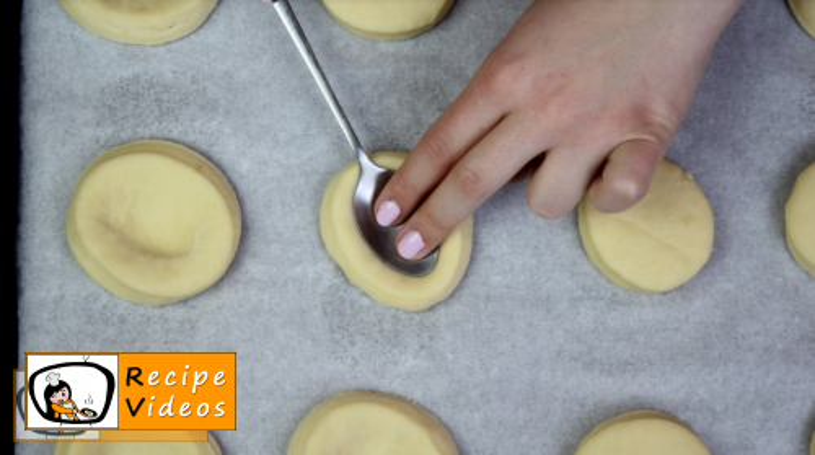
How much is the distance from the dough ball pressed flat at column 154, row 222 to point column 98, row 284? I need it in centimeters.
3.8 cm
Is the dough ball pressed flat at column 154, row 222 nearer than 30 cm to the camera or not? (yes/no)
No
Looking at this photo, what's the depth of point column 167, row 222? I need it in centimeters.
45.9 cm
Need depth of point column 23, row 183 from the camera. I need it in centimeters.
46.5 cm
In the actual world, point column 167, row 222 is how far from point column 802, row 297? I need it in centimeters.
30.1 cm
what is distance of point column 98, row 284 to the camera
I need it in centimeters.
45.8 cm
